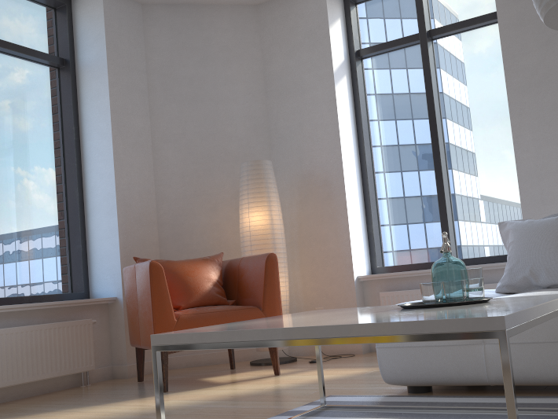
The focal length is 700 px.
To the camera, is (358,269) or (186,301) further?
(358,269)

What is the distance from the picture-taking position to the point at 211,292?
4.60 metres

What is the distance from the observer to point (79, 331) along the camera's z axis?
4.78 m

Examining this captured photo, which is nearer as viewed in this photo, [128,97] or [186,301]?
[186,301]

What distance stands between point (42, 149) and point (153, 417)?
8.98 feet

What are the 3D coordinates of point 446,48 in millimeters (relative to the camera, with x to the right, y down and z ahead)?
(1343, -1290, 5634)

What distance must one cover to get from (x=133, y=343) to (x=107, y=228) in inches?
39.8

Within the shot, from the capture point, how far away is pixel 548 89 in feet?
15.7

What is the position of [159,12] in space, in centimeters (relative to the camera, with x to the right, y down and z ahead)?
(-99, -164, 581)

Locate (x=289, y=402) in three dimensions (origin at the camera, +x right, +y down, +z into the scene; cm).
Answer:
(5, 94, 340)

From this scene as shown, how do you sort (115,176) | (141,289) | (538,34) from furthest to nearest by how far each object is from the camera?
(115,176), (538,34), (141,289)

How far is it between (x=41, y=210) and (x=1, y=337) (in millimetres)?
1217

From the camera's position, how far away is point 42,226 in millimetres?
5167

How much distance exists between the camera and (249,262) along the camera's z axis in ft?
15.5

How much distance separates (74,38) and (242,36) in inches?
54.8

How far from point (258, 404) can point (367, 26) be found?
3719 millimetres

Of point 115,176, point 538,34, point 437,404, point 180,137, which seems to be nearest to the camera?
point 437,404

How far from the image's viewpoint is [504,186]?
534 cm

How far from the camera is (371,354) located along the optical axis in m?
5.31

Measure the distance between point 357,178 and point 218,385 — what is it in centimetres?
224

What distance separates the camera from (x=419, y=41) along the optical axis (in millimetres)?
5714

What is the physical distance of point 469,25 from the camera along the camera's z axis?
5481 mm

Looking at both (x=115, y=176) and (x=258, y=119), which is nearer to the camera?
(x=115, y=176)
